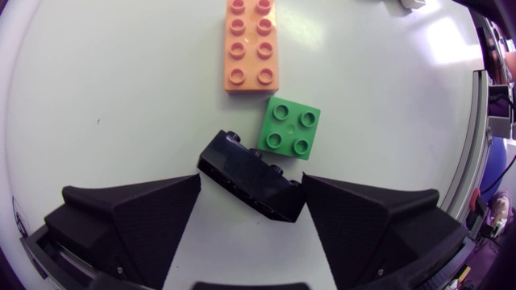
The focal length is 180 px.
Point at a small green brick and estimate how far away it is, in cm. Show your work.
Pixel: (289, 127)
Edge pixels: (282, 154), (295, 102)
Apparent size = √((295 - 282)² + (154 - 102)²) = 54 px
Physical size ≈ 3.1 cm
Depth = focal length × physical size / apparent size = 180 × 3.1 / 54 = 10.3 cm
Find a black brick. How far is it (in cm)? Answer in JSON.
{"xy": [242, 174], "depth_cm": 9.6}
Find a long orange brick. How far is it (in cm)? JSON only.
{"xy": [253, 44], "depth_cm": 9.9}
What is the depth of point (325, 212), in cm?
7.9
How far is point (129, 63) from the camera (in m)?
0.118
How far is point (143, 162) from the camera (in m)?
0.125
